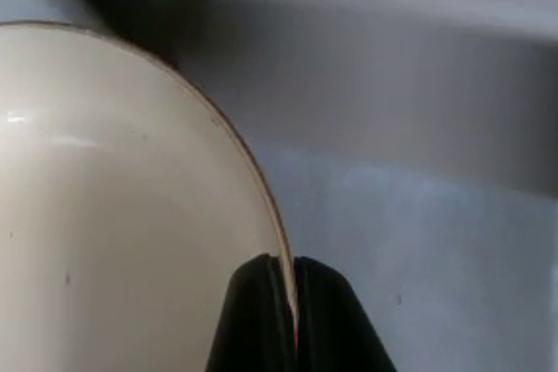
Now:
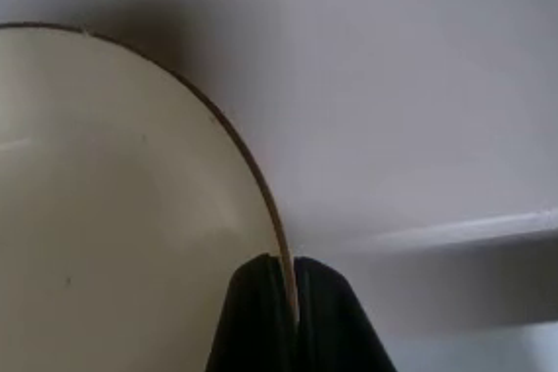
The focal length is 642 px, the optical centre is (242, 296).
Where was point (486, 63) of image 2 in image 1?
out of view
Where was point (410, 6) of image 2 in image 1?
out of view
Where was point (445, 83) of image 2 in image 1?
out of view
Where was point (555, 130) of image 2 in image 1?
out of view
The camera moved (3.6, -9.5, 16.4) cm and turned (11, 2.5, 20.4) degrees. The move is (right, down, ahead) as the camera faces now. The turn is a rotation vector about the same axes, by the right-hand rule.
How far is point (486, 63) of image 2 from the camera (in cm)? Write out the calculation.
In image 1: out of view, so can't triangulate
Depth by eye ≈ 17.2 cm
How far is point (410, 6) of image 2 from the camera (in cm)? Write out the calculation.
In image 1: out of view, so can't triangulate
Depth by eye ≈ 17.8 cm
